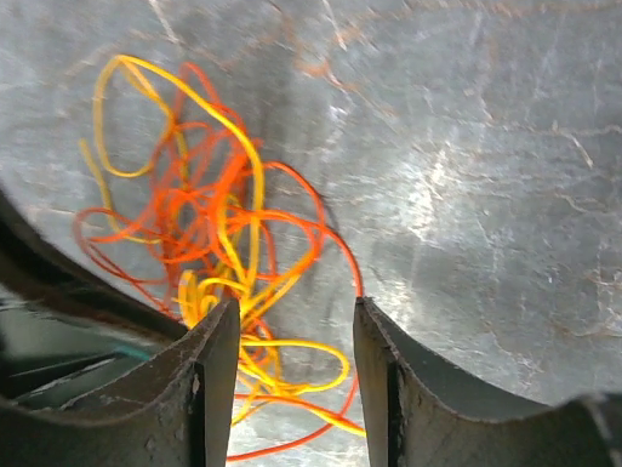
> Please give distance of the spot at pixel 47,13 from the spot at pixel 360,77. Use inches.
8.5 inches
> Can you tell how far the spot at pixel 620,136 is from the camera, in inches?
5.6 inches
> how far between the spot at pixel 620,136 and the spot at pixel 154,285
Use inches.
8.8 inches
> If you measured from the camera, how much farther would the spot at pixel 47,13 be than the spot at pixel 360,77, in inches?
4.0 inches
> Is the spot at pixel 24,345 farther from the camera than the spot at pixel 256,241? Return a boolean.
false
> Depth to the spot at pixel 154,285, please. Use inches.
10.3 inches
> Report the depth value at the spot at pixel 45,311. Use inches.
6.3 inches
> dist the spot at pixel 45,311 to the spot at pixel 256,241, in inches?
3.6 inches
